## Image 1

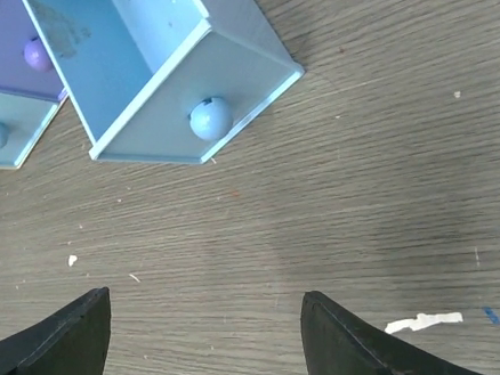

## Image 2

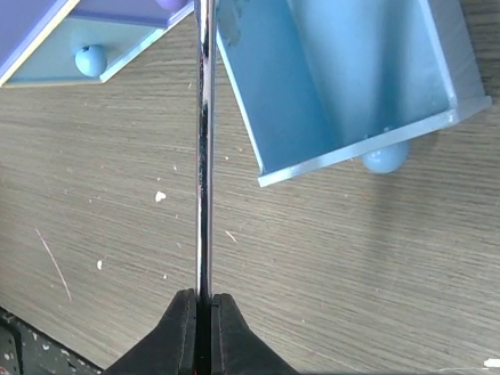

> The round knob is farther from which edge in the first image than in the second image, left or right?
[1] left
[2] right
1
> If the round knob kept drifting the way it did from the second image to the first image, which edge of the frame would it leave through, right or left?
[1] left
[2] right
2
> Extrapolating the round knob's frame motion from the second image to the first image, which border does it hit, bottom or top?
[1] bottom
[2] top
1
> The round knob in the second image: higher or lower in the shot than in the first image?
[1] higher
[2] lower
1
